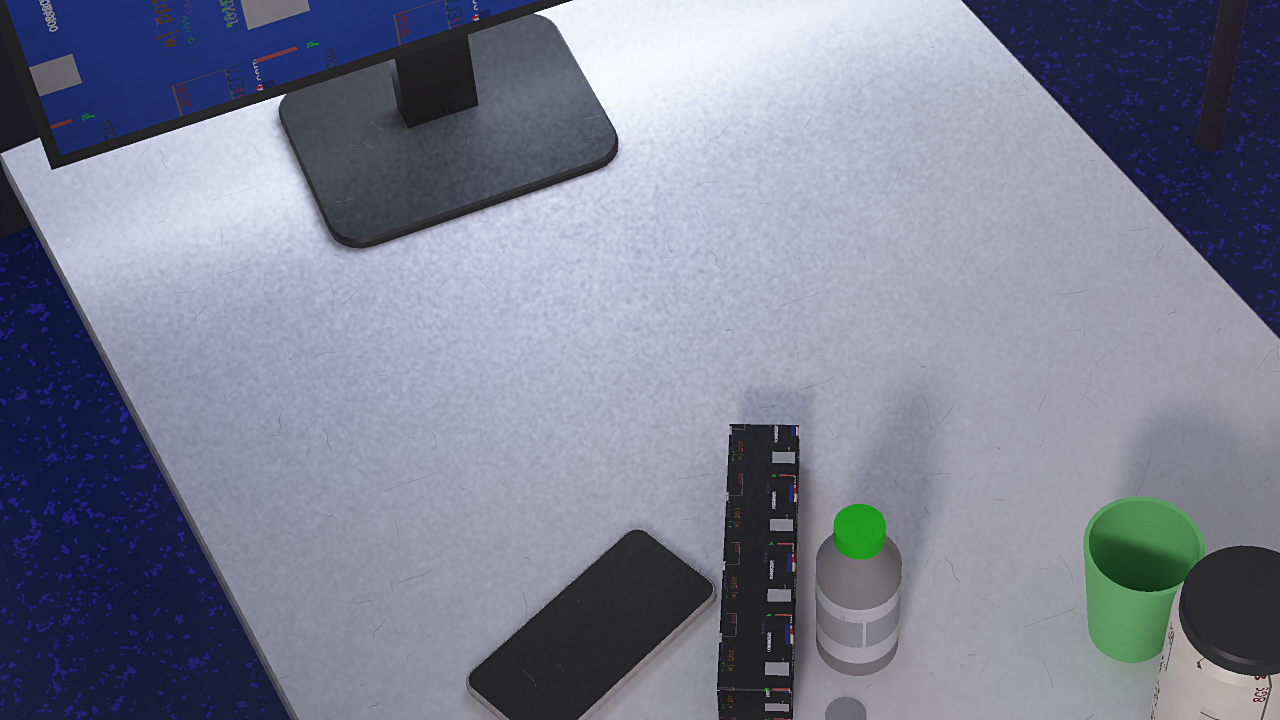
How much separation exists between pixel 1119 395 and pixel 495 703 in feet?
1.51

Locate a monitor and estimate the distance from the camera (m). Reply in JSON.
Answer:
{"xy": [342, 132], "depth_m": 1.771}

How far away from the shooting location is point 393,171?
174.4 centimetres

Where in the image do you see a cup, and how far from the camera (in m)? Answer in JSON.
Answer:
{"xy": [1137, 561], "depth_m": 1.471}

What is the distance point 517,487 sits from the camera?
1577 millimetres

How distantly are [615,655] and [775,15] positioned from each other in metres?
0.57

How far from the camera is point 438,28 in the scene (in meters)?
1.69

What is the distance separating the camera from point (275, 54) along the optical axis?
5.424 ft

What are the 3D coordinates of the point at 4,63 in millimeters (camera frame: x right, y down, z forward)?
(-677, -316, 2579)

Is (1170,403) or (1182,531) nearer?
(1182,531)

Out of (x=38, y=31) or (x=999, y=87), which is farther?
(x=999, y=87)

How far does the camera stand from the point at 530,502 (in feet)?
5.15

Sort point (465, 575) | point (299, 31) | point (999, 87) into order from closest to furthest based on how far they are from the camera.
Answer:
1. point (465, 575)
2. point (299, 31)
3. point (999, 87)

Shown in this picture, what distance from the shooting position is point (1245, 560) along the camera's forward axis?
4.420 ft

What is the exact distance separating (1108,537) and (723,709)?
0.25 meters

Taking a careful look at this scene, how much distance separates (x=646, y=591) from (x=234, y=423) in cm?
31.4

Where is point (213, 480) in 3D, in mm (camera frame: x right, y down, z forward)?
(-281, 79, 1595)

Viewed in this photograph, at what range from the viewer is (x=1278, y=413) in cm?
157.8

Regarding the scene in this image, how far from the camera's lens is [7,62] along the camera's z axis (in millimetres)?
2580
